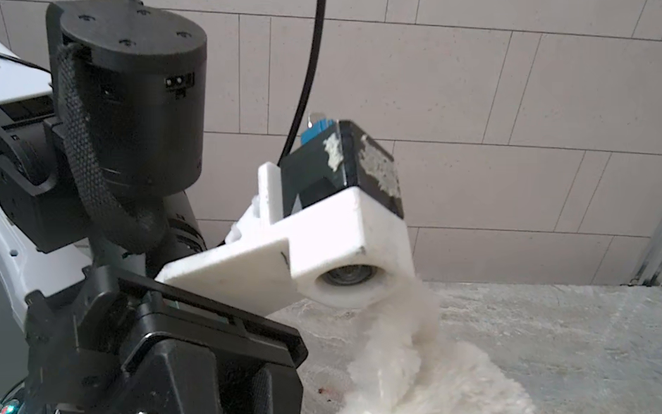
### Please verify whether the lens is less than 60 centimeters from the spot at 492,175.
no

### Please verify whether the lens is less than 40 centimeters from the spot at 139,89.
yes

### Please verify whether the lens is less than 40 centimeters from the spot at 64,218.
yes

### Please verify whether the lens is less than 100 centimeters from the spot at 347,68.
yes

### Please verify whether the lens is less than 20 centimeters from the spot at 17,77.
no

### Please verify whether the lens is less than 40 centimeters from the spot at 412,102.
no

